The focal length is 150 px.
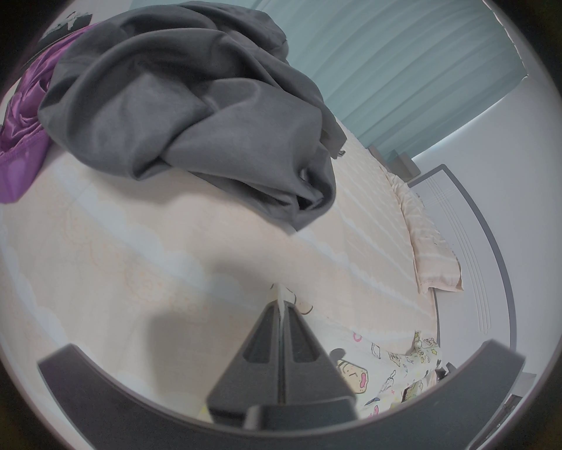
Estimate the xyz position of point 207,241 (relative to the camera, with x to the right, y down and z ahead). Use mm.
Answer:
(-48, 11, 94)

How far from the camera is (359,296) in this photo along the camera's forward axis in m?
0.16

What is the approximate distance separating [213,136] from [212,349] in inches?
4.64

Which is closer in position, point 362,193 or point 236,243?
point 236,243

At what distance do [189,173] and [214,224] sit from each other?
47mm

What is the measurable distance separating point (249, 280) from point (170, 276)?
50 mm

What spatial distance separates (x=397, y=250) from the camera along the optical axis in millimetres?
340

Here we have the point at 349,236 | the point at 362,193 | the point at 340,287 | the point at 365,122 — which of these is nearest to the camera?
the point at 340,287

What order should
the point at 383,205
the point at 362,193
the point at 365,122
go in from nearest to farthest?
1. the point at 362,193
2. the point at 383,205
3. the point at 365,122

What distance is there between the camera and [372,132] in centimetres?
105.2

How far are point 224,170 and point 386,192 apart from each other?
0.73 m

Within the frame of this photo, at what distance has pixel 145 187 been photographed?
0.263 feet

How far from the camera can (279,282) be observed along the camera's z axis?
11.2 cm

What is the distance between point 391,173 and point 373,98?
0.66m

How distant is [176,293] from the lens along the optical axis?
0.232 feet

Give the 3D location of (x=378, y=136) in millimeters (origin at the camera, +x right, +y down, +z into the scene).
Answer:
(864, -788, 1066)

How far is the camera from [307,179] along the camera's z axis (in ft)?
0.51

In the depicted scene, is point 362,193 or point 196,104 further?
point 362,193

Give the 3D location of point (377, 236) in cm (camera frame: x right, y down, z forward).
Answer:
(19.6, 2.3, 27.6)

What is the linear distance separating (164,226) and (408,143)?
1753mm

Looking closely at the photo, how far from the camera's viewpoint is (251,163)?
79 millimetres

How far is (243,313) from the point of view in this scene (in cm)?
8.7

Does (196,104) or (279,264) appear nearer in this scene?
(196,104)
